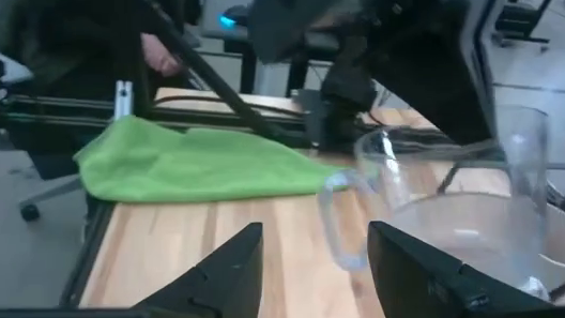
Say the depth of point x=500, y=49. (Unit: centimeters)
399.2 centimeters

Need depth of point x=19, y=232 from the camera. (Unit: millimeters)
1342 millimeters

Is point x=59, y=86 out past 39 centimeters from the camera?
Yes

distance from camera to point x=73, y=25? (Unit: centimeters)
94.6 centimeters

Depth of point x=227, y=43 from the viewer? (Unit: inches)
34.5 inches

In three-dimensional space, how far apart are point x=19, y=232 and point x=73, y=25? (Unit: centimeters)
89.5 centimeters

